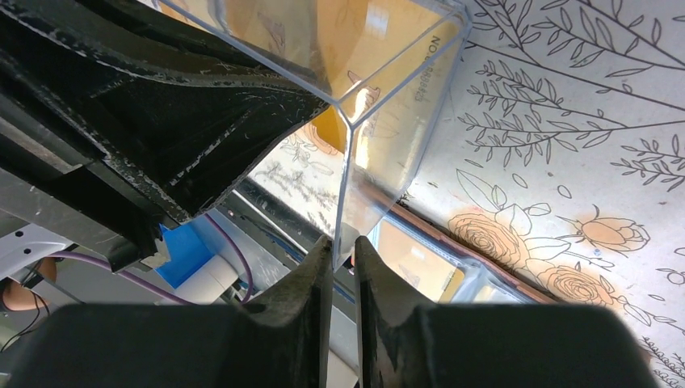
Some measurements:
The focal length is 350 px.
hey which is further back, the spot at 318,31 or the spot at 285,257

spot at 285,257

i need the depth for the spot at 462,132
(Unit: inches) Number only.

5.4

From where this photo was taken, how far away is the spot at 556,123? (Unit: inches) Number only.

4.3

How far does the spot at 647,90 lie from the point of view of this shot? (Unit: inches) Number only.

3.5

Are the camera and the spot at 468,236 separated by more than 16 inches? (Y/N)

N

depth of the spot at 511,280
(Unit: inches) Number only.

6.7

